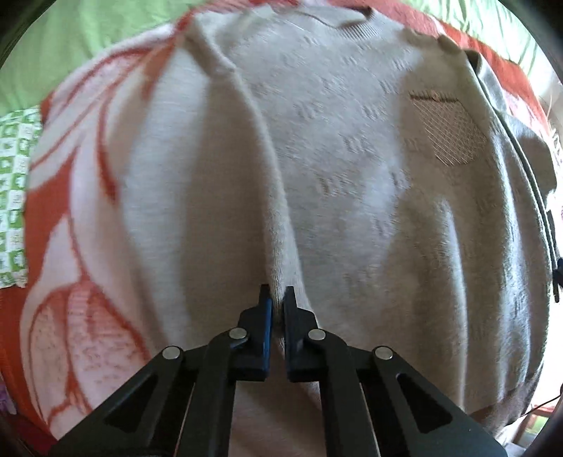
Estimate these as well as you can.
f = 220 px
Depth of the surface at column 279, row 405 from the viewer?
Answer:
14cm or so.
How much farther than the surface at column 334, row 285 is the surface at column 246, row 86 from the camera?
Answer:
The surface at column 246, row 86 is farther by 3cm.
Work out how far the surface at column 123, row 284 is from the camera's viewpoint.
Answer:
Roughly 17cm from the viewpoint.
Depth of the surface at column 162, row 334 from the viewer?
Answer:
That's 15cm.
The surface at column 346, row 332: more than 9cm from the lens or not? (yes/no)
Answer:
Yes.
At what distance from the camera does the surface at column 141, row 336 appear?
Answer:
The depth is 16cm.
